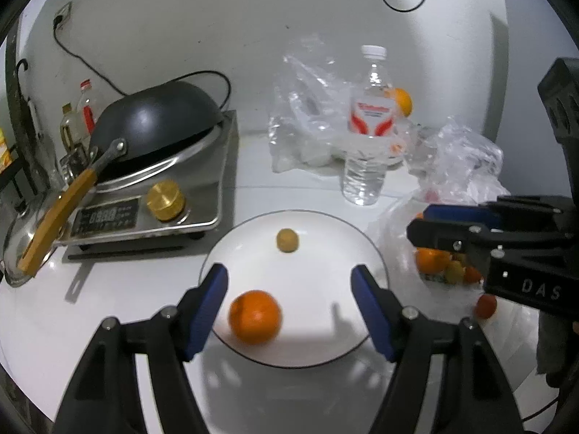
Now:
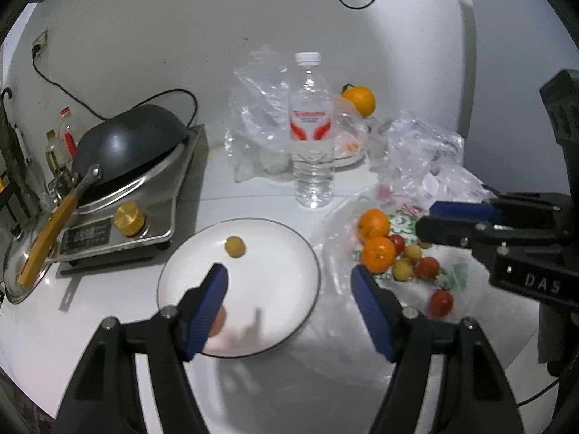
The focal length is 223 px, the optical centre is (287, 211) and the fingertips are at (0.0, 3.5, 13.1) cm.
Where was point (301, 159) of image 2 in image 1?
[359, 153]
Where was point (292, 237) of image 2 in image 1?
[353, 234]
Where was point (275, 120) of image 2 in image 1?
[323, 111]
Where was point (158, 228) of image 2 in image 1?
[199, 214]
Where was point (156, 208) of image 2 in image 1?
[197, 192]
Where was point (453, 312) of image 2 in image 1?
[493, 316]
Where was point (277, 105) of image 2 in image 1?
[333, 96]
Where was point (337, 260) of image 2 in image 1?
[399, 261]
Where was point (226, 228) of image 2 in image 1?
[277, 219]
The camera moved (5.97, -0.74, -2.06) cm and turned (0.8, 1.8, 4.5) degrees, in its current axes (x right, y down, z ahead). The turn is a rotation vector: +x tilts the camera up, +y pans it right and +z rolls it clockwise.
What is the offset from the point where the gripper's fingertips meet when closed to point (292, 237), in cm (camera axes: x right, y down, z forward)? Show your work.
Match in image 1: (353, 234)
Lens distortion: small
Corrected for the turn = (353, 234) rotated by (-0.8, -1.8, -4.5) degrees = (347, 232)
Parallax in x = 347 - 292 = 55 px
Pixels from centre = 347 - 287 = 60 px
Depth = (focal length · move right - pixels from centre · move ahead) / parallax = (223 · 5.97 - 60 · (-2.06)) / 55 = (1331.31 - (-123.6)) / 55 = 1454.91 / 55 = 26.5 cm
Right of the camera = (x - centre x) · depth / focal length = (292 - 287) · 26.5 / 223 = 0.6 cm
Down from the camera = (y - centre y) · depth / focal length = (237 - 211) · 26.5 / 223 = 3.1 cm
From the fingertips = (right, down, depth) - fingertips = (0.6, 3.1, 26.5) - (0.0, 3.5, 13.1) = (0.6, -0.4, 13.4) cm
Would the fingertips close on that exact spot? no
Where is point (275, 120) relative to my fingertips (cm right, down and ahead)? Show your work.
Match in image 1: (323, 111)
Lens distortion: too large to triangulate
Depth by eye ≈ 32.9 cm
Right of the camera ≈ -1.8 cm
Down from the camera ≈ -14.3 cm
From the fingertips = (right, down, depth) - fingertips = (-1.8, -14.3, 32.9) - (0.0, 3.5, 13.1) = (-1.8, -17.8, 19.8) cm
Would the fingertips close on that exact spot? no
